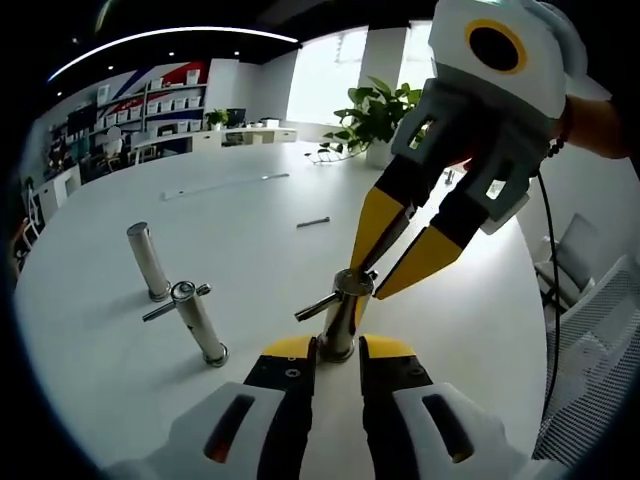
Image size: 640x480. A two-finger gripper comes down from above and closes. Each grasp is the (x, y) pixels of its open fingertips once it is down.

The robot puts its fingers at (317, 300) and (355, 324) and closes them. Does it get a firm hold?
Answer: No

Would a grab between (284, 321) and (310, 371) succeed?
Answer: Yes

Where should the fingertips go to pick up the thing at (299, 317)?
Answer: [[287, 327], [330, 356]]

